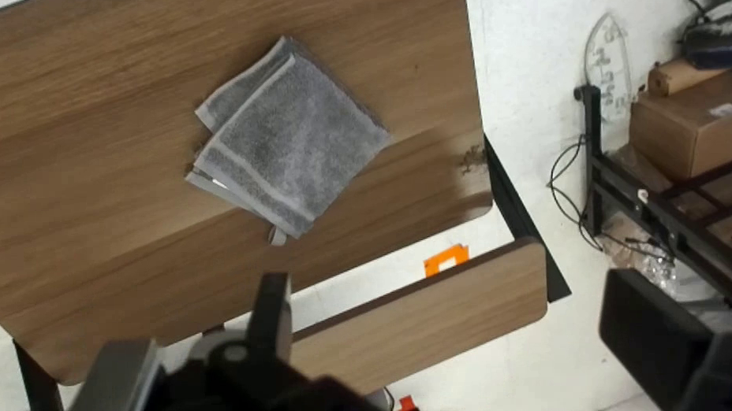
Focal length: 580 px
Q1. what's the real distance the worktop @ x=44, y=149 to the folded towel @ x=300, y=138
A1. 25.9cm

Q2. Pick the farther one: the worktop @ x=44, y=149 or point x=233, y=249.
A2. point x=233, y=249

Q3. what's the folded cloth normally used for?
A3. it's normally used for drying or wiping things.

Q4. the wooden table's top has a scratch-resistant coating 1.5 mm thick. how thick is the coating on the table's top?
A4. 1.5 mm

Q5. What distance is the folded towel @ x=300, y=138 from the camera at?
A5. 64.2cm

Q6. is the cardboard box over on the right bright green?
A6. no, the cardboard box is brown.

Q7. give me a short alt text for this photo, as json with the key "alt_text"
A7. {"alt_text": "a folded grey towel on a wood-grain table, seen from above"}

Q8. Point x=631, y=367 and point x=647, y=191: which is further from the camera?
A8. point x=647, y=191

